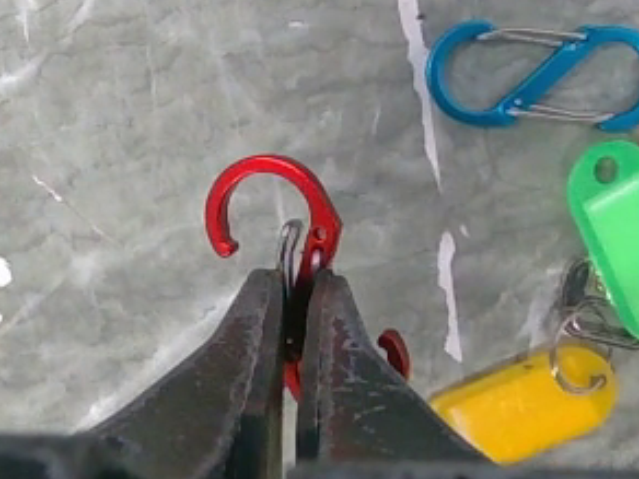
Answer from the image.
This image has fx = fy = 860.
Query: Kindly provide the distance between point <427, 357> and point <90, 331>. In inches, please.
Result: Estimated: 3.1 in.
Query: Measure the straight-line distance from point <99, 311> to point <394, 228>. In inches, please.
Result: Roughly 2.8 in.
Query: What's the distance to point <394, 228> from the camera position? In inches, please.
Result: Around 7.7 in.
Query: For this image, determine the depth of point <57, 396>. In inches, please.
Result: Looks like 8.0 in.
